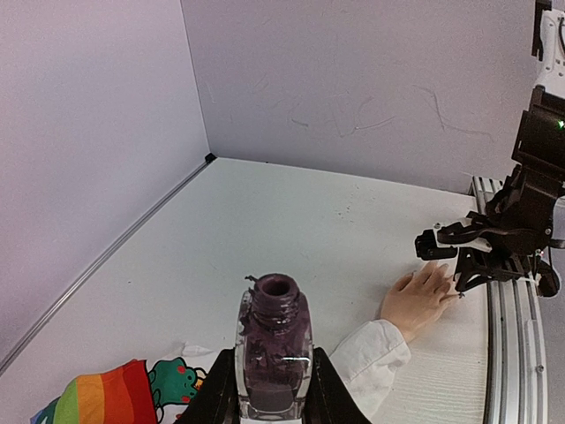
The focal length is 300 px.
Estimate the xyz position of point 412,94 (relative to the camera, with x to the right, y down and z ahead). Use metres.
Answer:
(0.300, -0.245, 0.579)

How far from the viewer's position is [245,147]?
0.858 meters

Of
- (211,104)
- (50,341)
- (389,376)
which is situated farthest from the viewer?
(211,104)

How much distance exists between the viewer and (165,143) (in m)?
0.740

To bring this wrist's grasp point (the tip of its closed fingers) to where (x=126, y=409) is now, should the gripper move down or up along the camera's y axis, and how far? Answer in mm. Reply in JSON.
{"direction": "down", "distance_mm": 185}

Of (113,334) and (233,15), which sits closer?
(113,334)

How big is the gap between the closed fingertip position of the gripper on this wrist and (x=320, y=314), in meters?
0.351

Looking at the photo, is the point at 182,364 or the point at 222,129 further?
the point at 222,129

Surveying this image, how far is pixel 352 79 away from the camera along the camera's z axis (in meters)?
0.619

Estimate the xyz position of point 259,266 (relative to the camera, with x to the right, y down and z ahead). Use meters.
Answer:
(-0.027, 0.103, 0.513)

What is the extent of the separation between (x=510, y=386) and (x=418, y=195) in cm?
44.9

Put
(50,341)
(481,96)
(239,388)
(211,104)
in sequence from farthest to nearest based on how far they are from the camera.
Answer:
(211,104) → (481,96) → (50,341) → (239,388)

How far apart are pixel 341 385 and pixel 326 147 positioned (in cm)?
71.8

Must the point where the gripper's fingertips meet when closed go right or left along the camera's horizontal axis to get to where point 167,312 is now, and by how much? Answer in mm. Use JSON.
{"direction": "left", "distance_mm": 175}

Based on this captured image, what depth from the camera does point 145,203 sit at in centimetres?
71.1

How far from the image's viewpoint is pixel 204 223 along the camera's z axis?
24.73 inches

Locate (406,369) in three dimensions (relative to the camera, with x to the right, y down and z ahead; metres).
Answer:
(0.171, 0.212, 0.327)

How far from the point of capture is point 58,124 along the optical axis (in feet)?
1.486

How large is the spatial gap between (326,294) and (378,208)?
0.803 ft

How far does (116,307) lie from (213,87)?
24.15 inches

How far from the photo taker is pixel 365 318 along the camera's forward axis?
1.323 feet

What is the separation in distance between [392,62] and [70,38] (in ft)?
2.151

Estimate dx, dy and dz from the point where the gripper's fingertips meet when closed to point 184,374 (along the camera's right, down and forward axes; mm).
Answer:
(-105, 143, 207)

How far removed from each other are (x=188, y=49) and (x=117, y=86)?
26.4 cm

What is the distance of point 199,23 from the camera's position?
679mm

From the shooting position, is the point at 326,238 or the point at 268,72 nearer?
the point at 326,238

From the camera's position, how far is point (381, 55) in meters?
0.559
